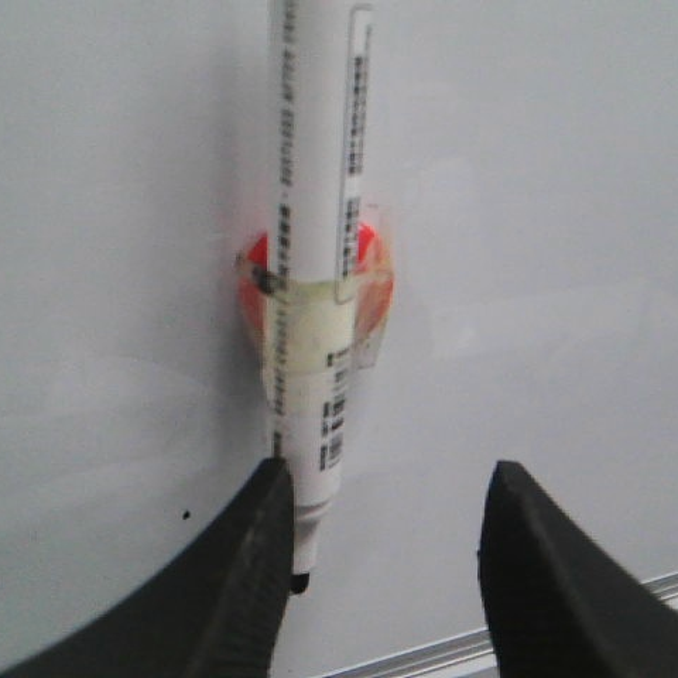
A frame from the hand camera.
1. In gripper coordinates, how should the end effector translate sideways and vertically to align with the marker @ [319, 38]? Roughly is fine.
1 cm to the left / 7 cm up
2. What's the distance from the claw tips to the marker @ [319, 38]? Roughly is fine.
~7 cm
